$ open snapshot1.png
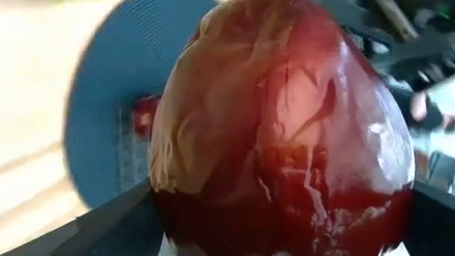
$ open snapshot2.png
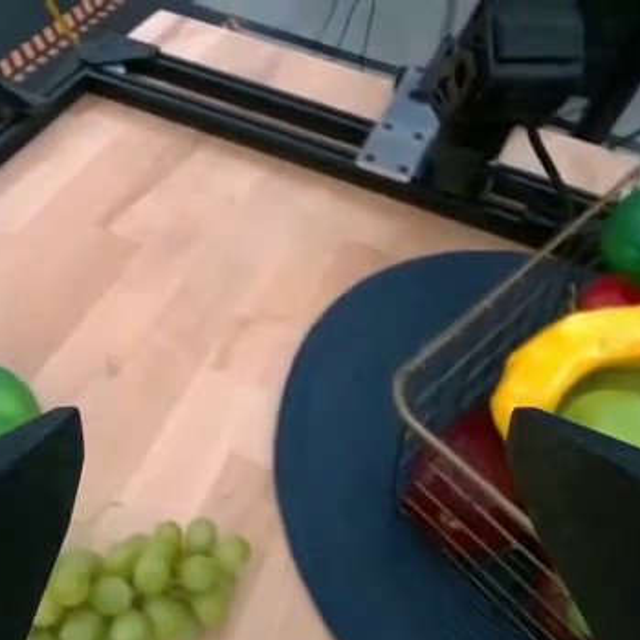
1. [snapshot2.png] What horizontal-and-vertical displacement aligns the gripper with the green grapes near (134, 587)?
2.4 in to the left, then 6.3 in down
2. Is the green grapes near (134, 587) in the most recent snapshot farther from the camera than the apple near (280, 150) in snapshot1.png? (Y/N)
Y
